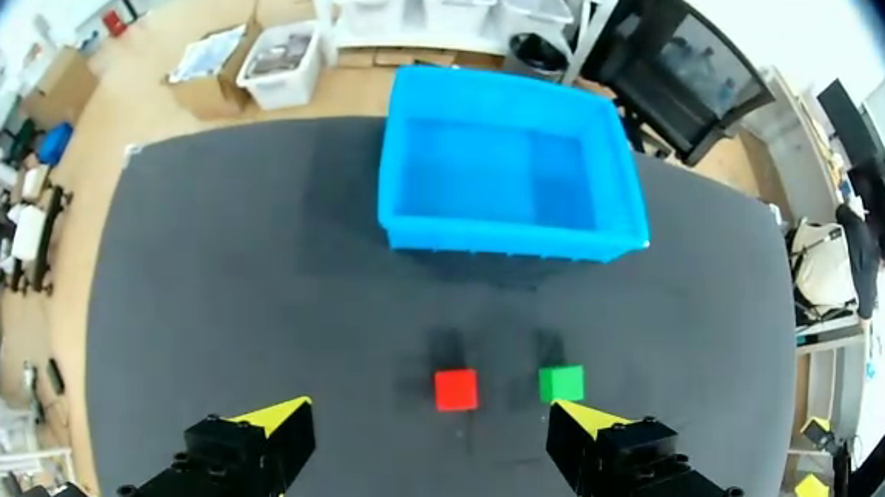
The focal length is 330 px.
the red cube at <456, 385> distance to camera: 0.242 m.
grip width for the red cube at <456, 385>: 0.031 m.
camera depth of the green cube at <562, 383>: 0.247 m.
